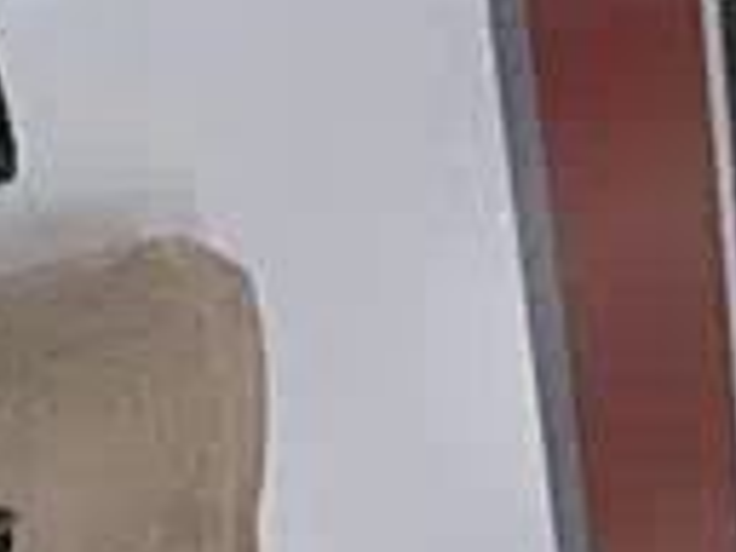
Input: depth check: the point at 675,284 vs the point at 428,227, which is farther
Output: the point at 675,284
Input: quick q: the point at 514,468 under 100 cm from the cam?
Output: yes
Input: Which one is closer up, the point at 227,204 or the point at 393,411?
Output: the point at 227,204
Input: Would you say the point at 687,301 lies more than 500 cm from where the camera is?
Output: no
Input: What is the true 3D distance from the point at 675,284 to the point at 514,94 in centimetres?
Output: about 80.4 cm
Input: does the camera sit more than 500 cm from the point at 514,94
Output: no
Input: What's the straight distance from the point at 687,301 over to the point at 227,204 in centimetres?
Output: about 259.0 cm
